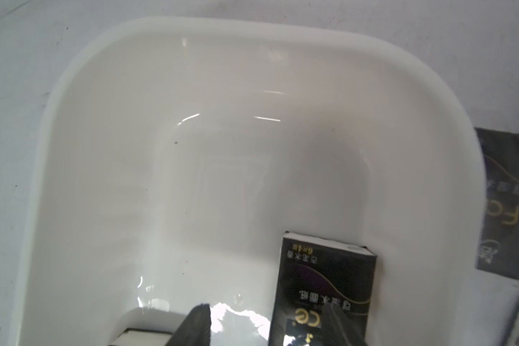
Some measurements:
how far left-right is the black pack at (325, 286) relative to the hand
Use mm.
28 mm to the right

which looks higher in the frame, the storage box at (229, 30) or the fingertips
The storage box at (229, 30)

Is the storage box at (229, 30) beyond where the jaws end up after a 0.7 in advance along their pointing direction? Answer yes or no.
Yes

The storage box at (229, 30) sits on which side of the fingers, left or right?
Left

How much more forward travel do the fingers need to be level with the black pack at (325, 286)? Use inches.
~0.9 in

